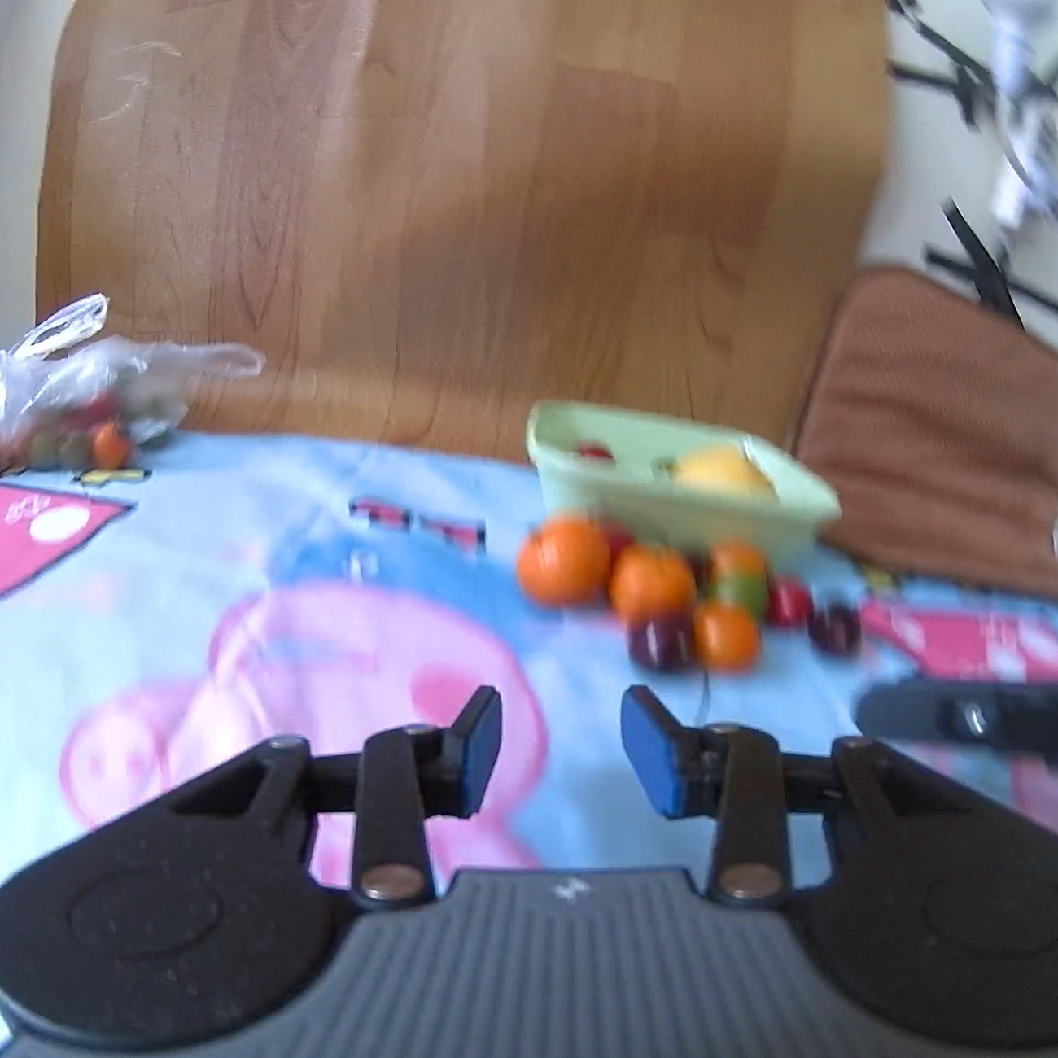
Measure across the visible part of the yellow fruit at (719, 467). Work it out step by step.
Actual size ≈ 4.5 cm
Opposite edges: (677, 463), (761, 472)
Size in pixels = sqrt((761 - 677)^2 + (472 - 463)^2) = 84 px
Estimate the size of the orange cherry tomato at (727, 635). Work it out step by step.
Actual size ≈ 2.6 cm
Opposite edges: (727, 604), (727, 671)
Size in pixels = 671 - 604 = 67 px
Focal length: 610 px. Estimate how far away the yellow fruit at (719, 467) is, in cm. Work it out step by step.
Depth = focal length * actual size / size in pixels = 610 * 4.5 / 84 = 32.7 cm
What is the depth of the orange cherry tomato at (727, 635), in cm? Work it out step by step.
Depth = focal length * actual size / size in pixels = 610 * 2.6 / 67 = 23.7 cm
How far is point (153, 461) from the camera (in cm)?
33.0
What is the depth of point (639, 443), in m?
0.425
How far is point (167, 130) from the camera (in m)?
0.321
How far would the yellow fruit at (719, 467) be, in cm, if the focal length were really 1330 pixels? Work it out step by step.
Depth = focal length * actual size / size in pixels = 1330 * 4.5 / 84 = 71.2 cm
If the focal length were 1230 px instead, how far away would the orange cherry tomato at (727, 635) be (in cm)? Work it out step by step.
Depth = focal length * actual size / size in pixels = 1230 * 2.6 / 67 = 47.7 cm
